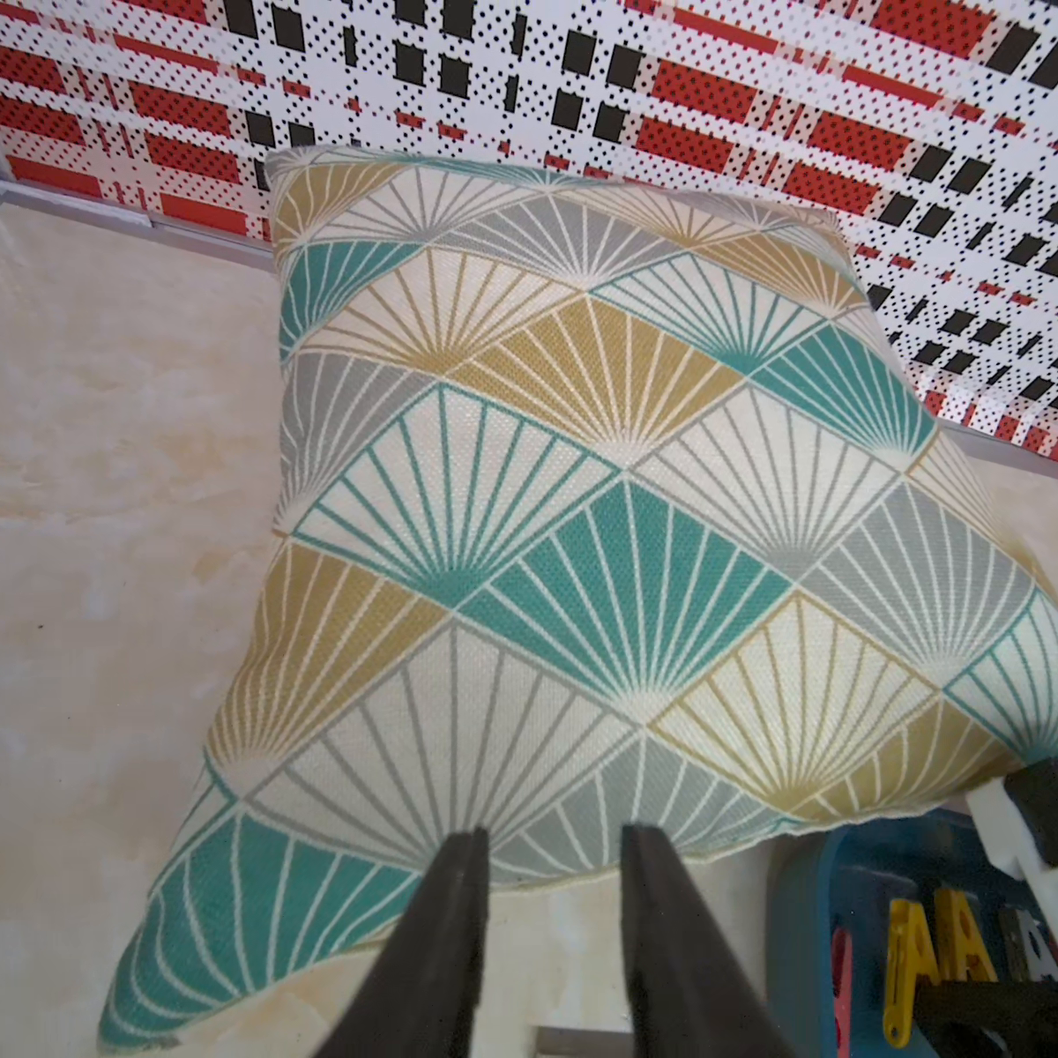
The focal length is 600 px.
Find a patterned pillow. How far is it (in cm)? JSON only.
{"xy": [650, 582], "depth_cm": 20.4}
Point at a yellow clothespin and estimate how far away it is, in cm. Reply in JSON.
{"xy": [908, 923], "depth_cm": 30.2}
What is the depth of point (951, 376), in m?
0.566
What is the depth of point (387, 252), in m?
0.270
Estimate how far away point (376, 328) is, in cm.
23.8
